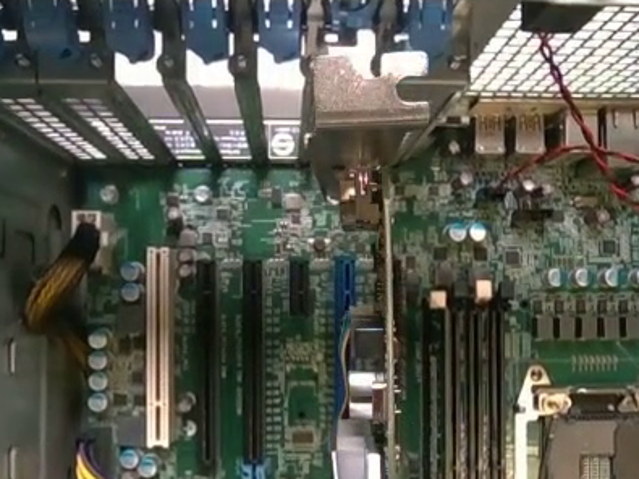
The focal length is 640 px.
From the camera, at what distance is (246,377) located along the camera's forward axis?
0.279 metres

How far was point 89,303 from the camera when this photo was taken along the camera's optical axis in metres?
0.281

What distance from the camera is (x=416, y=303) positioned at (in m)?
0.290

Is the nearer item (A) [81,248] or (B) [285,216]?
(A) [81,248]

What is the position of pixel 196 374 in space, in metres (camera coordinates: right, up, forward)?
(-0.055, -0.061, 0.280)

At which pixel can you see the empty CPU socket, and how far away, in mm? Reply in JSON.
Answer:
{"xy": [599, 473], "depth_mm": 285}

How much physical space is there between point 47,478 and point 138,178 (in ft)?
0.437

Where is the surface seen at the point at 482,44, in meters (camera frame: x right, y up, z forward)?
(0.052, 0.062, 0.209)

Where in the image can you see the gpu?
(366, 377)

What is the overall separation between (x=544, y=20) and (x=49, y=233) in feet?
0.663

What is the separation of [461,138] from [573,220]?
0.065 m

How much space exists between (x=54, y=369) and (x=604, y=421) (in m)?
0.244

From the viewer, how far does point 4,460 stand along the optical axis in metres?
0.213

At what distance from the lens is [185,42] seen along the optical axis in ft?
0.575

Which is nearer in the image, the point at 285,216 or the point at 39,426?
the point at 39,426

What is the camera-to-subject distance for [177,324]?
283 millimetres

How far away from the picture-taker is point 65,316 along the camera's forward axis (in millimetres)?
267

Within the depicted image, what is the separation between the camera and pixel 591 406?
0.288 metres

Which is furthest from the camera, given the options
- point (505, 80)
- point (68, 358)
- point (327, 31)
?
point (68, 358)
